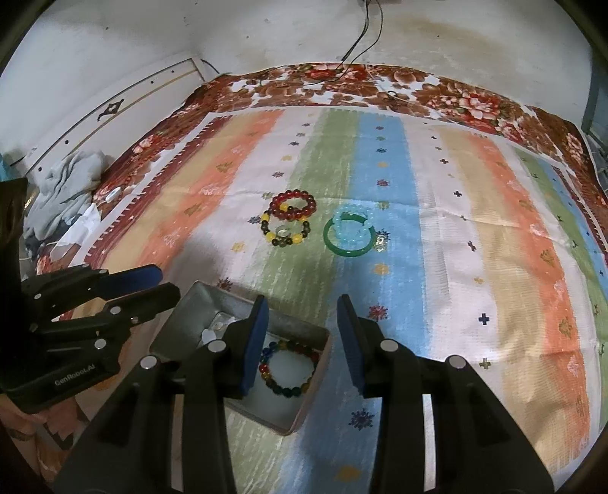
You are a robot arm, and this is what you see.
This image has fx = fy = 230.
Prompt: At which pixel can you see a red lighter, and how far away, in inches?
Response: Can't see any red lighter

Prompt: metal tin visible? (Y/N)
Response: Y

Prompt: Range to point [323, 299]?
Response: 10.3 in

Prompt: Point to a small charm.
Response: [379, 239]

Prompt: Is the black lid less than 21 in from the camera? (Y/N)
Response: Black lid not found

